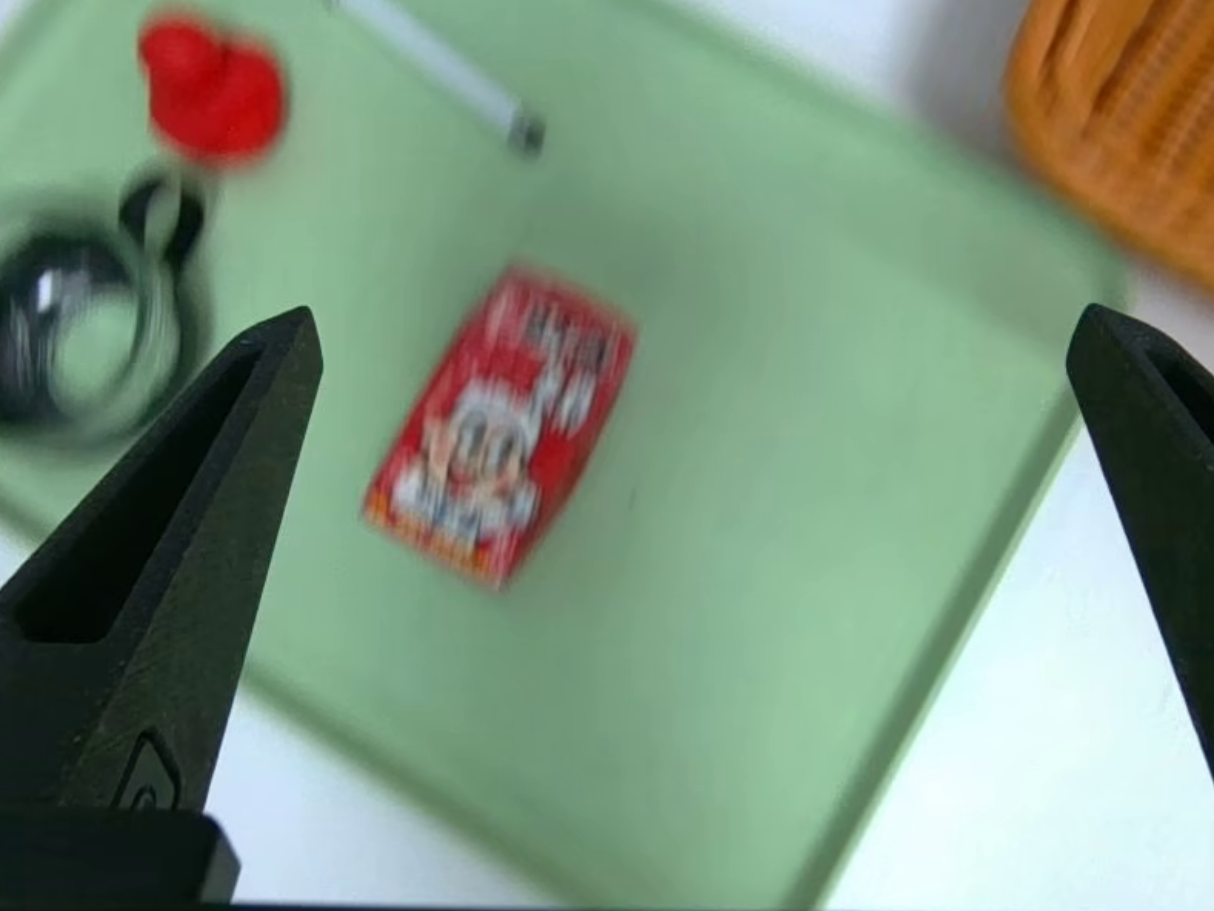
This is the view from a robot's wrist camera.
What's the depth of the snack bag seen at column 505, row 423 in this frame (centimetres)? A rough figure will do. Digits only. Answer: 30
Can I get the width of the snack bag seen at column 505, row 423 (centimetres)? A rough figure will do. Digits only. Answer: 5
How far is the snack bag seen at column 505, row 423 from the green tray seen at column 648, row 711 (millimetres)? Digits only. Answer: 100
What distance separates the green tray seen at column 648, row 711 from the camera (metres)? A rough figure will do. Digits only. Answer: 0.31
